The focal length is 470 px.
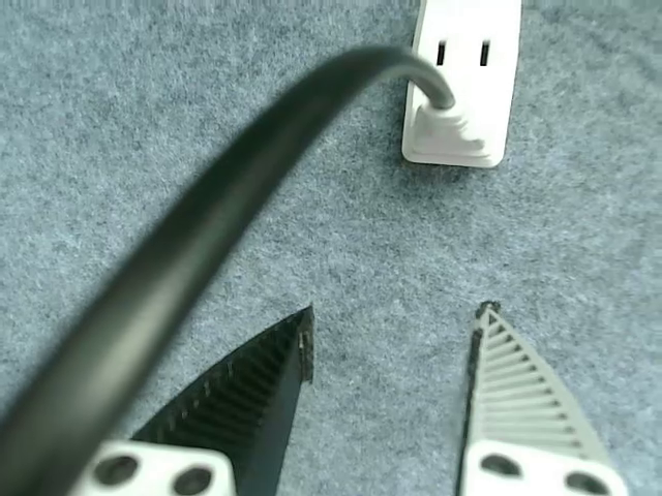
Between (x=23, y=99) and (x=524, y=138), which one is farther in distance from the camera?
(x=23, y=99)

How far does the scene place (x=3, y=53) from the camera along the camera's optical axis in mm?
181

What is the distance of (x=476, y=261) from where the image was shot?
0.16 m

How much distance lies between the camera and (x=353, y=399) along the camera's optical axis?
178mm

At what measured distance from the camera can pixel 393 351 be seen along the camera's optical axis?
0.17m

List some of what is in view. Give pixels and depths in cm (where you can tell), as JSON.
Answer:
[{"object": "thick black cord", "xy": [208, 238]}, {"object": "white socket", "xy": [462, 83], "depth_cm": 12.7}]

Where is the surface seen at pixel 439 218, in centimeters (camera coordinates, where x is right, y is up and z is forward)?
(3.7, 1.0, 15.9)

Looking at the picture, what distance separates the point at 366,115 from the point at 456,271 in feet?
0.20

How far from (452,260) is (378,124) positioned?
0.05 meters

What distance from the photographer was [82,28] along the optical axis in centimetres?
17.3

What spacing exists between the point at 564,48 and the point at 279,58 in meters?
0.09

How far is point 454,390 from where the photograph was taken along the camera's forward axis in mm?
169

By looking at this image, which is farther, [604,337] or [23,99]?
[23,99]

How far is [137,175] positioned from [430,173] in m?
0.11

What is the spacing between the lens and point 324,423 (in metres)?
0.18

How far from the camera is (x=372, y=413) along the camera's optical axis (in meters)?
0.18

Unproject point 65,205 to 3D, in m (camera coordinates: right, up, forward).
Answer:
(-0.105, 0.017, 0.187)

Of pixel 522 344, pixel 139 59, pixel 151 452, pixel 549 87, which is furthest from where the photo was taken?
pixel 139 59
